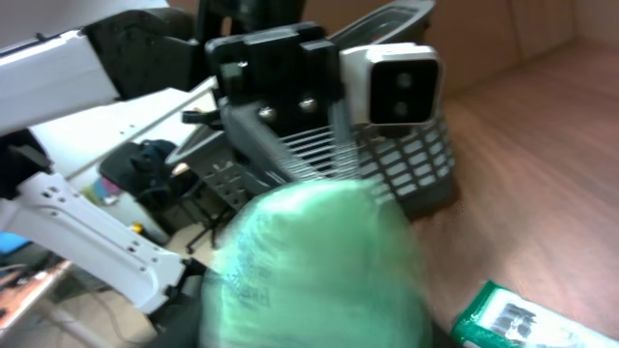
Prompt: Find the distance between pixel (570,245) and the camera.
A) 8.6 in B) 13.7 in
Response: B

Prompt: How far is pixel (205,217) from where the picture was taken?
A) 185.5 in B) 56.5 in C) 102.4 in D) 336.2 in
Response: C

Prompt: How much more distant from the viewpoint is pixel (120,215) than pixel (435,258)?
A) 96.0 in B) 24.2 in C) 191.0 in D) 48.2 in
Response: A

Prompt: Which is the closer of the two, pixel (403,39) or pixel (182,333)?
A) pixel (182,333) B) pixel (403,39)
Response: A

Prompt: I'm wondering how far pixel (570,245) is from pixel (182,333).
A) 8.6 in B) 17.0 in C) 66.2 in D) 33.6 in
Response: B

